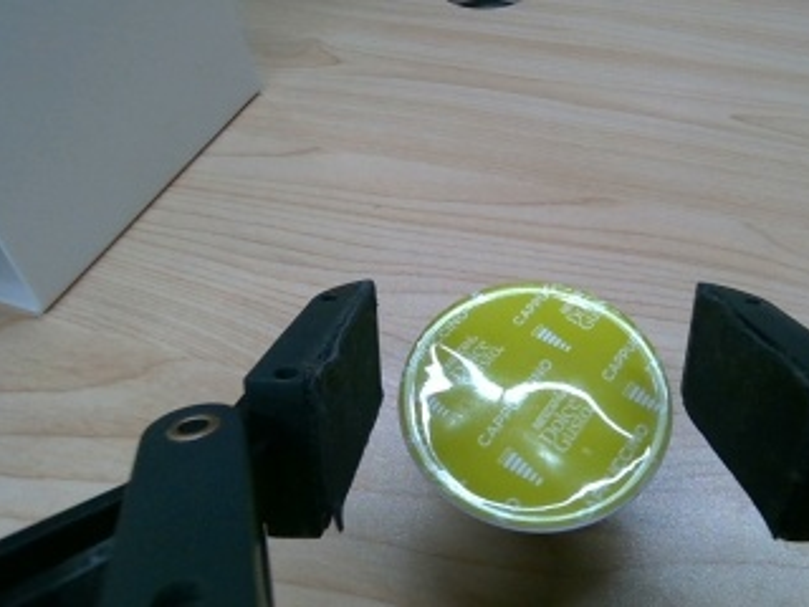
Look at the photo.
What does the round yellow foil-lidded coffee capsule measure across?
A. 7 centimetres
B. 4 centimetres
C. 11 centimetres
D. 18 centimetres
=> B
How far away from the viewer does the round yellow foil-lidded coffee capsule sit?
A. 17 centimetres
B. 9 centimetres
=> B
